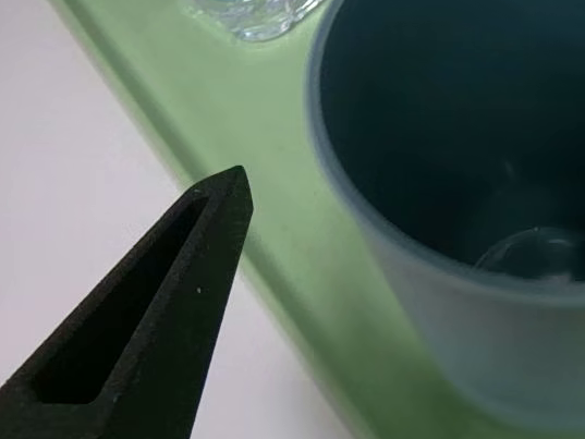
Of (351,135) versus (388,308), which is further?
(388,308)

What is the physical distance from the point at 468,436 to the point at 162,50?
17.3cm

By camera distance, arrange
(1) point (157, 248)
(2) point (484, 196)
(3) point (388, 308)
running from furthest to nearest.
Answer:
(3) point (388, 308)
(2) point (484, 196)
(1) point (157, 248)

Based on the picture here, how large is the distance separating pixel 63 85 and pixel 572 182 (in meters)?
0.19

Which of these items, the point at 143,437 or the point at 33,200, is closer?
the point at 143,437

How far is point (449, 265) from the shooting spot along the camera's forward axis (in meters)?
0.08

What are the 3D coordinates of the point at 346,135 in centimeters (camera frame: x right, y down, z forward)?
(0.8, -1.3, 10.7)

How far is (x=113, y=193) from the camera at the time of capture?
0.24 metres

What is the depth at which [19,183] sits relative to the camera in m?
0.26

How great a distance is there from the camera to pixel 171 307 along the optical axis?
0.302 feet

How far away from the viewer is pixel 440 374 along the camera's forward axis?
0.592 ft

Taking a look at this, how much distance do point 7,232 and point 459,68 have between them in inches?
6.65

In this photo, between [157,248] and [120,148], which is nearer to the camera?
[157,248]

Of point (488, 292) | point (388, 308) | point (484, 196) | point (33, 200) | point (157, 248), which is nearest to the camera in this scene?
point (488, 292)

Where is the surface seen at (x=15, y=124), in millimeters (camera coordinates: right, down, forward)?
(-92, -33, 271)

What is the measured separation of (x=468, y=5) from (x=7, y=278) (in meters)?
0.17

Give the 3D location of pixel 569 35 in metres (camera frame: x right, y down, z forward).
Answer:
(0.053, -0.036, 0.129)

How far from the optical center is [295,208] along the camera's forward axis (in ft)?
0.72

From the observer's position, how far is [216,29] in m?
0.27

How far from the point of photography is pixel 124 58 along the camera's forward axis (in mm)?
270

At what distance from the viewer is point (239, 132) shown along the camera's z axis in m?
0.24

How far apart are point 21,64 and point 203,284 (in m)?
0.21

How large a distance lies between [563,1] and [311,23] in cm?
14.0
